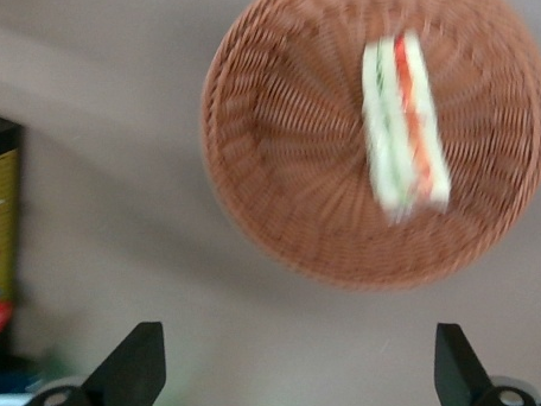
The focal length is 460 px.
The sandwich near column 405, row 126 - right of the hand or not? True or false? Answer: true
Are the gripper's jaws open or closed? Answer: The gripper's jaws are open.
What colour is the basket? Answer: The basket is reddish-brown.
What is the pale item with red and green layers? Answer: It is a sandwich.
